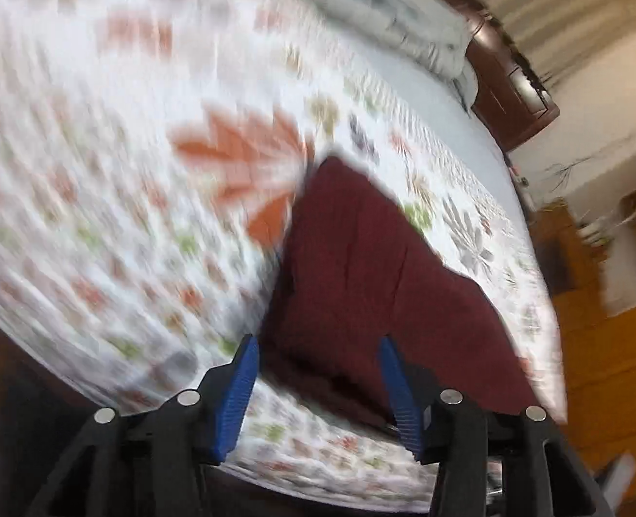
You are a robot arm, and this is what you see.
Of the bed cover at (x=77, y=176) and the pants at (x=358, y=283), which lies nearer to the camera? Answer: Going with the bed cover.
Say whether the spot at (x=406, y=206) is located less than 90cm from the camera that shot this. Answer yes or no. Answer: yes
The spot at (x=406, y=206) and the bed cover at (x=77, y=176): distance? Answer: I get 37.3cm.
